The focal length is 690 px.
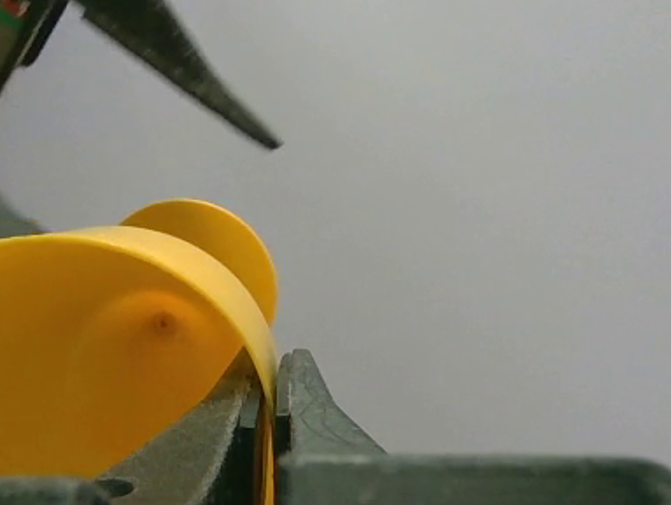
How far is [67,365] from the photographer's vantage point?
162mm

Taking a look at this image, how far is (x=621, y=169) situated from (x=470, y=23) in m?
0.193

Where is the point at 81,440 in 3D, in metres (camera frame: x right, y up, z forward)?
(-0.062, -0.046, 0.164)

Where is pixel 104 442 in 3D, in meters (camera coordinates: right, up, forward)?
(-0.058, -0.047, 0.168)

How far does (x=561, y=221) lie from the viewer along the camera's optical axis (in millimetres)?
640

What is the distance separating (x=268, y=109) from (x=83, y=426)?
0.552 m

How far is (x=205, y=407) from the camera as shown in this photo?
0.104 meters

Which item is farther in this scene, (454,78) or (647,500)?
(454,78)

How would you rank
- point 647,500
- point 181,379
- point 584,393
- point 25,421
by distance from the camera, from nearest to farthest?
point 647,500 → point 25,421 → point 181,379 → point 584,393

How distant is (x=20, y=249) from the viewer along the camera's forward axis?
133 millimetres

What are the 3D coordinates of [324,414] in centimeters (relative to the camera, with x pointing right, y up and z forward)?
(-0.2, -2.4, 10.1)

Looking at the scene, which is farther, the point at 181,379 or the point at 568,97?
the point at 568,97

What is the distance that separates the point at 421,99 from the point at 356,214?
0.125m

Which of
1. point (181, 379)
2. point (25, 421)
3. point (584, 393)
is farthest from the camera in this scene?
point (584, 393)

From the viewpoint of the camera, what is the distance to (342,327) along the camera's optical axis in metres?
0.664

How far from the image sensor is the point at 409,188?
26.05 inches

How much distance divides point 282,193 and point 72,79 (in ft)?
0.847

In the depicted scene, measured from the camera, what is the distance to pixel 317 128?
67.7 centimetres

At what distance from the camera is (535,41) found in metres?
0.648

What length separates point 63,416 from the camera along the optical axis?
0.529ft

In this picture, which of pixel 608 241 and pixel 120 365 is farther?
pixel 608 241

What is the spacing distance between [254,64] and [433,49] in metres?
0.175

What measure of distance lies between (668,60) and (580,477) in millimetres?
682
